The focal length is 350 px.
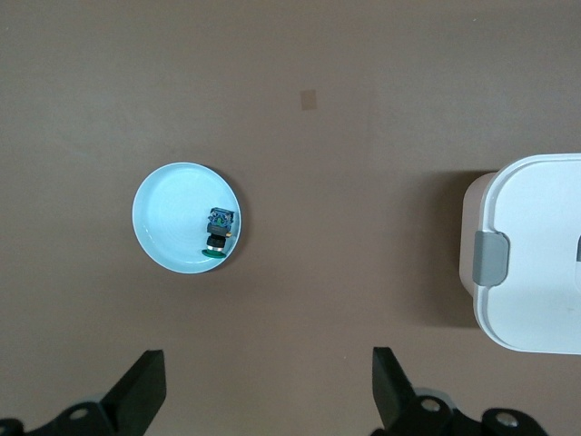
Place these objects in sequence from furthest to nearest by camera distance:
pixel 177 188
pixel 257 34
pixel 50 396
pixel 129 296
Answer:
pixel 50 396 > pixel 129 296 > pixel 177 188 > pixel 257 34

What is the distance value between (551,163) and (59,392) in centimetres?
88.6

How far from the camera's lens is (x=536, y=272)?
40.9cm

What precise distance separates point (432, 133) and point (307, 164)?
19.8 cm

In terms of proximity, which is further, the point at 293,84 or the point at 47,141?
the point at 47,141

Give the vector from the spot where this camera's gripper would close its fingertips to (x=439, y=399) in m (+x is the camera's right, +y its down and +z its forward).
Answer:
(0.055, -0.009, -0.059)

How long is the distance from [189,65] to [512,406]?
776 millimetres

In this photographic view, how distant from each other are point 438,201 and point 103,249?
0.576 meters

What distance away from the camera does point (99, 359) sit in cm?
65.5

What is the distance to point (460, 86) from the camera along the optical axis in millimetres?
524

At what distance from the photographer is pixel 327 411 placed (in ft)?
2.049

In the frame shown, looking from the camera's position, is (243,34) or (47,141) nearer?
(243,34)

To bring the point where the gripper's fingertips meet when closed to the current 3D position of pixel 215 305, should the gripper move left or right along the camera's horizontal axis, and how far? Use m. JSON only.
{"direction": "left", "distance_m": 0.126}

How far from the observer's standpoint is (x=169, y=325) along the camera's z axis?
2.067 ft

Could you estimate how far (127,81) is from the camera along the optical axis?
57.3 centimetres

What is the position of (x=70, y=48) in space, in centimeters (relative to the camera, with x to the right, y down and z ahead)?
(-36.8, -28.6, 57.5)

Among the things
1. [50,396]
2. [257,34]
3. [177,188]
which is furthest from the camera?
[50,396]

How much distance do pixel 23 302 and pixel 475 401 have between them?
0.833 metres

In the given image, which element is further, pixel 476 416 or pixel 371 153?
pixel 476 416

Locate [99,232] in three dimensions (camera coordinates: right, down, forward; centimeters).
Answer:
(-34.2, 1.8, 61.7)

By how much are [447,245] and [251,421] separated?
18.36 inches

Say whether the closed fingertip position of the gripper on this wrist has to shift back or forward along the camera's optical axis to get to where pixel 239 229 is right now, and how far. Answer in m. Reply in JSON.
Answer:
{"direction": "forward", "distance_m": 0.405}

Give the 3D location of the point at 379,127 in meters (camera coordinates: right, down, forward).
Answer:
(0.134, -0.146, 0.545)

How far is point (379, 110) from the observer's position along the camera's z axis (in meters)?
0.541

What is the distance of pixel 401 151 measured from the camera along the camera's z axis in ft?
1.793

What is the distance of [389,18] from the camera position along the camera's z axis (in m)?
0.520

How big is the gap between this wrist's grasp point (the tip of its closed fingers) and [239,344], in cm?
49.1
